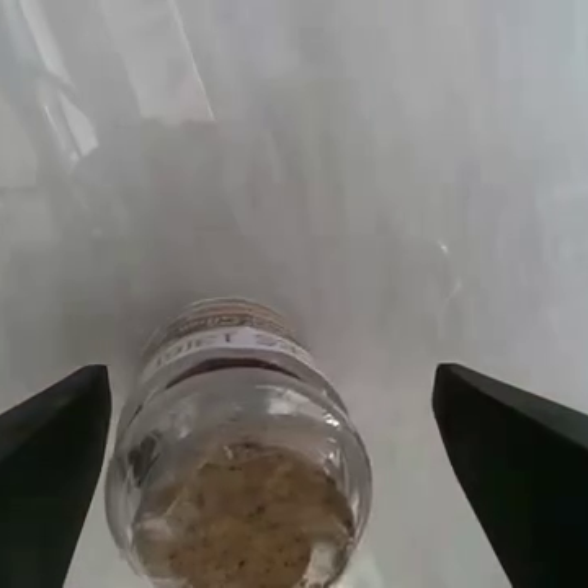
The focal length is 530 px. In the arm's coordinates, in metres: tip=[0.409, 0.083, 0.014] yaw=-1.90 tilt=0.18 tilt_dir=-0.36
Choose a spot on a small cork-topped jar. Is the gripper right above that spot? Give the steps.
Small cork-topped jar: at (239, 476)
Going straight down, the gripper lands at: (275, 385)
Error right in the picture ≈ -0.009 m
Error up in the picture ≈ -0.003 m
Picture right, in the arm's axes = (cos(yaw), sin(yaw)) = (cos(-1.90), sin(-1.90)) = (-0.323, -0.946)
Picture up, in the arm's axes = (-sin(yaw), cos(yaw)) = (0.946, -0.323)
Move = error right * picture right + error up * picture up = -0.009 * (-0.323, -0.946) + (-0.003) * (0.946, -0.323) = (0.000, 0.009) m
Target = tip + move = (0.409, 0.083) + (0.000, 0.009) = (0.409, 0.092) m
Distance to move = sqrt(0.000^2 + 0.009^2) = 0.009 m
Lined up (within 0.02 m)? 0.009 < 0.02, so yes
